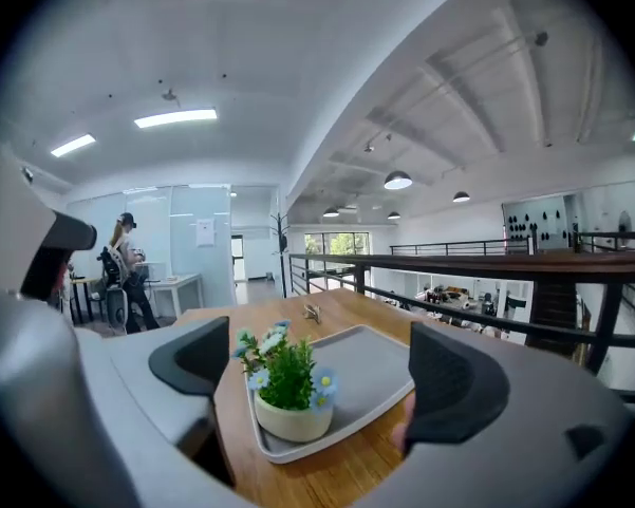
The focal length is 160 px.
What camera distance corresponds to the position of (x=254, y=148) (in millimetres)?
2762

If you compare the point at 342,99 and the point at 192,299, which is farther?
the point at 192,299

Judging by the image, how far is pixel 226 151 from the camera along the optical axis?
2.567 meters

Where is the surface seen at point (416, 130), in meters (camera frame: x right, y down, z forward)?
(2.311, -2.846, 2.740)

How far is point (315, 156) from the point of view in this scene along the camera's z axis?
171.1 cm

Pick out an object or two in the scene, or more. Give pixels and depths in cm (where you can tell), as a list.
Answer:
- pot (291, 405)
- tray (376, 368): 31.7 cm

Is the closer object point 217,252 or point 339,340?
point 339,340

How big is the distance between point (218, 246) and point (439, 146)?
5.815 metres

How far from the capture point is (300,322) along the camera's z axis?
63.7cm

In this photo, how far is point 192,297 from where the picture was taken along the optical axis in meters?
2.434

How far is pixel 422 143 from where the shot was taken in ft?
10.257

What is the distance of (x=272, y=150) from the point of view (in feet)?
9.485

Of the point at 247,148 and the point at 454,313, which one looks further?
the point at 247,148

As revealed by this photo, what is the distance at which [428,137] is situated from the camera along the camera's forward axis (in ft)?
9.558

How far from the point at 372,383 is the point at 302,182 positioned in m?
2.602

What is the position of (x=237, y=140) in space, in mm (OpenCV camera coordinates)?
(-1654, -2296, 2628)

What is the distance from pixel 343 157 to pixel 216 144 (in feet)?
10.154

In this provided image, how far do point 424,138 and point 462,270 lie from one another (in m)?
4.374
